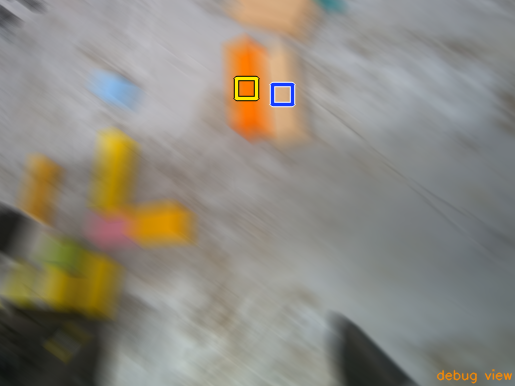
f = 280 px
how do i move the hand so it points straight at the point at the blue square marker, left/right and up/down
right: 0.051 meters, then up: 0.038 meters
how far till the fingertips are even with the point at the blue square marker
0.184 meters
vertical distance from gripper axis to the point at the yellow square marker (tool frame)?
up: 0.039 meters
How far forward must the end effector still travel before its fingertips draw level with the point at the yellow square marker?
0.207 meters
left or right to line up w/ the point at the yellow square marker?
right
